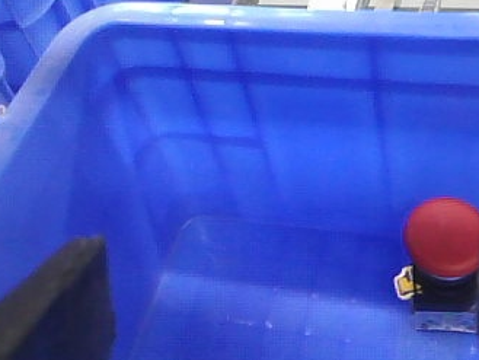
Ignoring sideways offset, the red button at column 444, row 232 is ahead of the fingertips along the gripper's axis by 170 mm.
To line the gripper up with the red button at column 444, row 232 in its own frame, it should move 70 mm to the right and 98 mm down.
